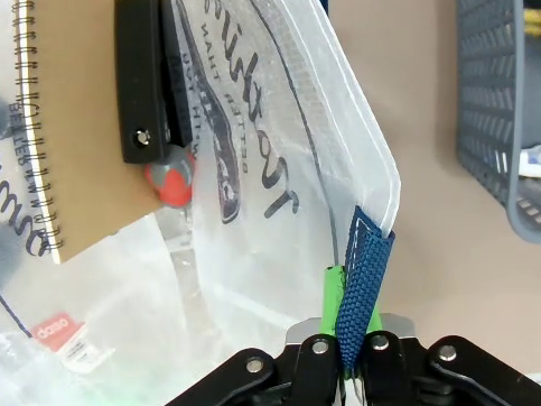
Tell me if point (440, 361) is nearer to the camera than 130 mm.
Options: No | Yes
Yes
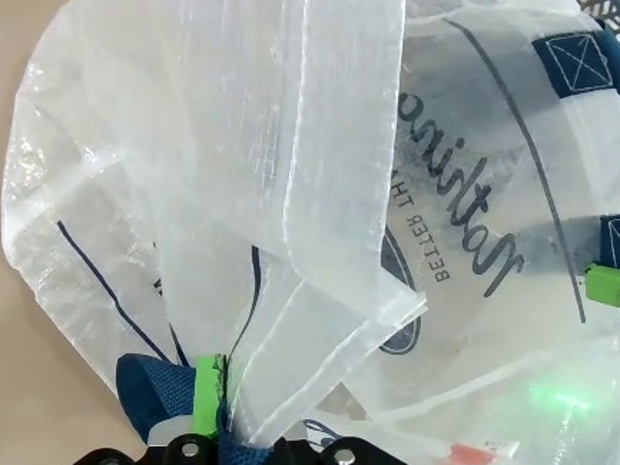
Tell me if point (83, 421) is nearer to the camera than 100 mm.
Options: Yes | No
No
